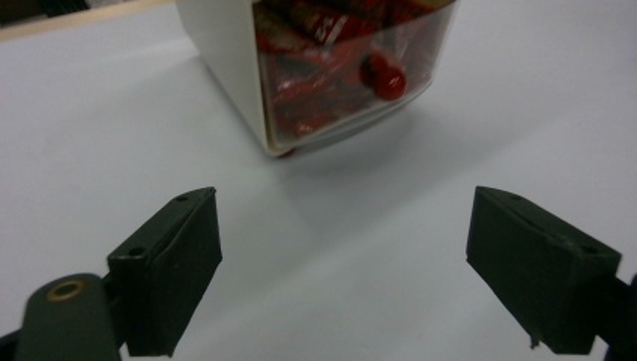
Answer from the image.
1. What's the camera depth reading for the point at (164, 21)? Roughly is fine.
Approx. 12 inches.
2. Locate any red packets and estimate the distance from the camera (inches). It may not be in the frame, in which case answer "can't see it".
(316, 83), 6 inches
